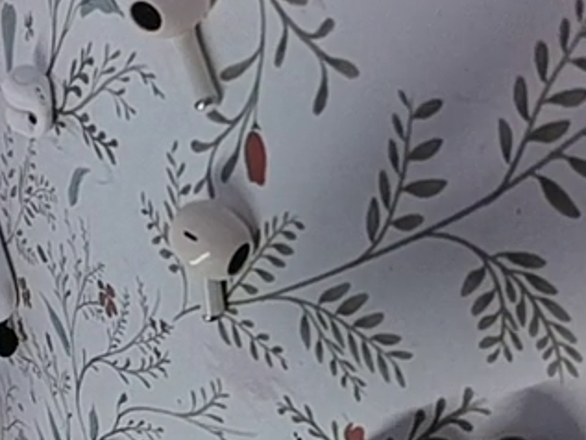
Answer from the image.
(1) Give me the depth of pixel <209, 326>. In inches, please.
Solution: 6.2
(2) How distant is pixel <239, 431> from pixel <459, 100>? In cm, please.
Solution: 10.9
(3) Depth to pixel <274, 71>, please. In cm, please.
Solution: 11.7
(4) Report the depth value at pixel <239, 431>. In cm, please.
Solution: 16.0
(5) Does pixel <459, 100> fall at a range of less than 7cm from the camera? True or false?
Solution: False.
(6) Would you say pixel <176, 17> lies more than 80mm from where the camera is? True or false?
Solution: True.
